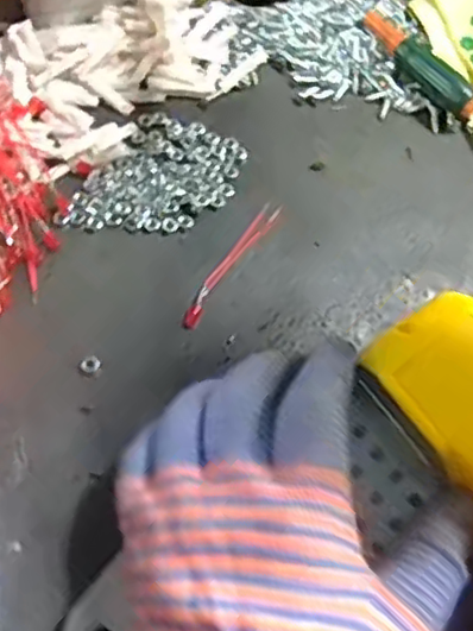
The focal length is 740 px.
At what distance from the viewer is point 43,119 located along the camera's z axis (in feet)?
1.159

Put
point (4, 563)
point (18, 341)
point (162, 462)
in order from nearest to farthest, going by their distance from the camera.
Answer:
1. point (162, 462)
2. point (4, 563)
3. point (18, 341)

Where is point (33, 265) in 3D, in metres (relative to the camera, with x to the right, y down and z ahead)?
(-0.089, -0.022, 0.323)

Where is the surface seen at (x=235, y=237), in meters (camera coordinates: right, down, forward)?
(0.000, -0.036, 0.338)

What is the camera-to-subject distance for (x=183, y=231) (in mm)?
336

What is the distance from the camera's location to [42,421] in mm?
298

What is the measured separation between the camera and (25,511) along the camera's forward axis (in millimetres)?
285

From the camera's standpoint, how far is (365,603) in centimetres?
22.2

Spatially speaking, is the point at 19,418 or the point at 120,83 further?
the point at 120,83

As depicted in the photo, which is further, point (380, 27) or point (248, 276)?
point (380, 27)

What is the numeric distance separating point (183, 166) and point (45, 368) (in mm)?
116

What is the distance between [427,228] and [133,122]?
0.150 meters

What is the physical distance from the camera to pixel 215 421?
250 millimetres

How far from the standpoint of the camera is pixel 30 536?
11.09 inches

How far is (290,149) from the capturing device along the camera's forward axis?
0.361 meters

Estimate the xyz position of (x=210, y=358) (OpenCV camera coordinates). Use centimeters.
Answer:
(-1.1, 1.8, 31.2)

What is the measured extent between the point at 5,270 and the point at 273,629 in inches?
7.45

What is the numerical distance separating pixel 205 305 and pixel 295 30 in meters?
0.160

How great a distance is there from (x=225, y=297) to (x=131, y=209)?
61mm

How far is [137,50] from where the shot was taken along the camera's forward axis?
1.202ft

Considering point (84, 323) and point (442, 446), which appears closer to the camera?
point (442, 446)

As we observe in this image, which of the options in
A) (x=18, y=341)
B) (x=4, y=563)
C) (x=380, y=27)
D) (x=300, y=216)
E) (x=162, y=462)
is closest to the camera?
(x=162, y=462)

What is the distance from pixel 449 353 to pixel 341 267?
84mm
